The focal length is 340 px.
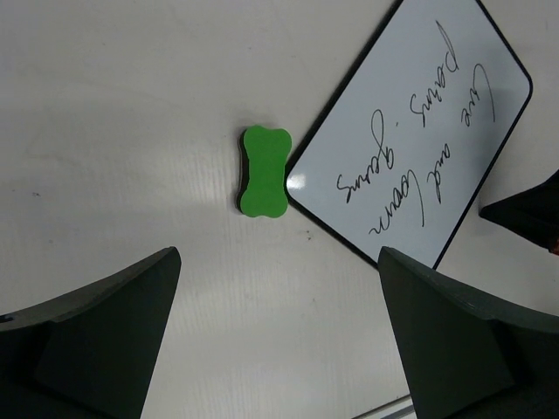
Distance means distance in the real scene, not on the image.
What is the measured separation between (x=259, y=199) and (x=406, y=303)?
17.1 cm

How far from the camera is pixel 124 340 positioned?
0.099m

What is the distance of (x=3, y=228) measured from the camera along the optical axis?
0.219 m

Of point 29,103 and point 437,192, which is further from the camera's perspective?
point 437,192

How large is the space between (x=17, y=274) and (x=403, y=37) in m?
0.373

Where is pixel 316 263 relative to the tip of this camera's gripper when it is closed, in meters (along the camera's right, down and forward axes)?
(0.034, 0.027, 0.163)

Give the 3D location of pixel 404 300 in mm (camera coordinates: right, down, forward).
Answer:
(43, 30, 120)

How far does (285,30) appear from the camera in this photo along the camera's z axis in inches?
10.95

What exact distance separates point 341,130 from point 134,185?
7.06 inches

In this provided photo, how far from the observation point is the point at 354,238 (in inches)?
12.78

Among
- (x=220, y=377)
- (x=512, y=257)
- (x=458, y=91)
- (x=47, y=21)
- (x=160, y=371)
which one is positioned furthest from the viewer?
(x=512, y=257)

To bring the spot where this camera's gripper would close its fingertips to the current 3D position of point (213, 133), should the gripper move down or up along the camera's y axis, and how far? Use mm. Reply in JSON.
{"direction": "up", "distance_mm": 80}

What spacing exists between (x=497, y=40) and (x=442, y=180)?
6.67 inches

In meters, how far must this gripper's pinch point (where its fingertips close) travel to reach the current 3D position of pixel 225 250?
0.137

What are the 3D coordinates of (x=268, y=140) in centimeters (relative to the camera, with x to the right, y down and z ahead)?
(-1.0, -5.9, 27.1)

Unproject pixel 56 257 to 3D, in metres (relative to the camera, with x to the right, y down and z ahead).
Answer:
(-0.154, 0.029, 0.233)

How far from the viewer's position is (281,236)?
296 mm

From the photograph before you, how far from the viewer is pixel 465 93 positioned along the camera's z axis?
14.25 inches

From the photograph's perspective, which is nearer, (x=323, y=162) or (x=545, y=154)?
(x=323, y=162)

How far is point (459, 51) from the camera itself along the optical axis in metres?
0.353

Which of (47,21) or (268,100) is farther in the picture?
(268,100)

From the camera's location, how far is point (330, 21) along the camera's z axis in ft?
0.961

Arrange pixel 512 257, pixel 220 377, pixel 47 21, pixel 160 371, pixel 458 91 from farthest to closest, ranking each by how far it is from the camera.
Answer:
pixel 512 257 → pixel 458 91 → pixel 220 377 → pixel 160 371 → pixel 47 21

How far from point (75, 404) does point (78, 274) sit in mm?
189

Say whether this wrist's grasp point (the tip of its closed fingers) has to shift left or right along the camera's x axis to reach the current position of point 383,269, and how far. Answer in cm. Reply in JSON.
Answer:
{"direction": "right", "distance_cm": 4.5}

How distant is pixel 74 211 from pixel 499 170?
42.9 centimetres

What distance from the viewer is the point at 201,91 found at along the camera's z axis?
0.258m
